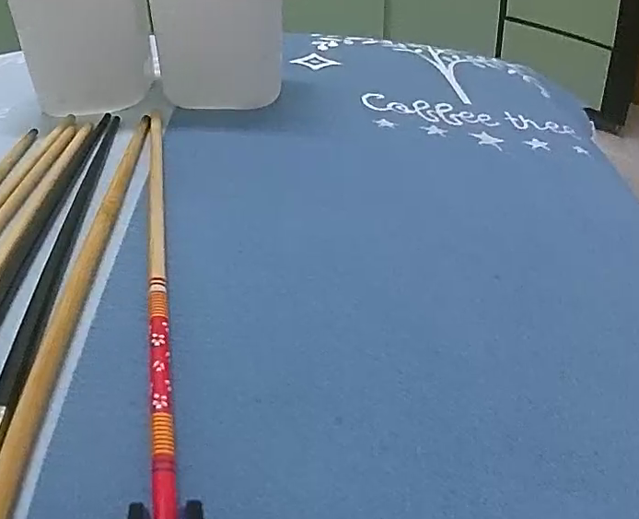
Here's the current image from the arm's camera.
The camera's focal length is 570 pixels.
Give me the direct distance from the white holder at pixel (134, 12) to point (40, 231).
Answer: approx. 14.1cm
What's the distance from my viewpoint to the blue counter at pixel (438, 381)?
Answer: approx. 15.7cm
What's the depth of point (40, 231) in this frame?
Answer: approx. 20.0cm
